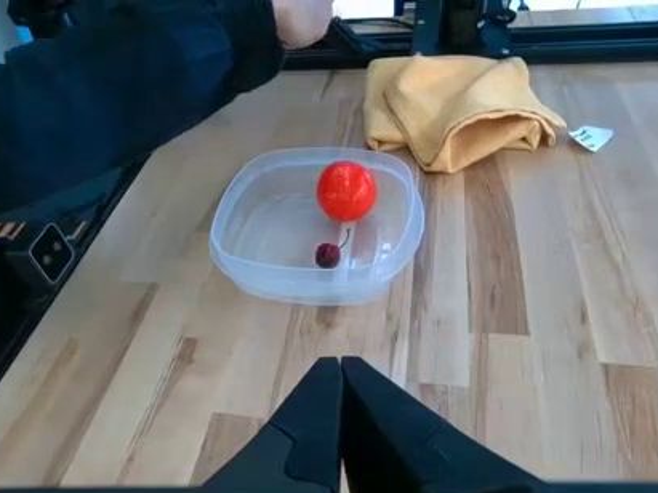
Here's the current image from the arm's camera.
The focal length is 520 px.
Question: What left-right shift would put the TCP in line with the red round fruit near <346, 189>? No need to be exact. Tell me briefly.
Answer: 0.04 metres to the right or so.

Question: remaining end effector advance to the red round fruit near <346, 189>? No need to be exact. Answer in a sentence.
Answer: That'd be 0.36 metres.

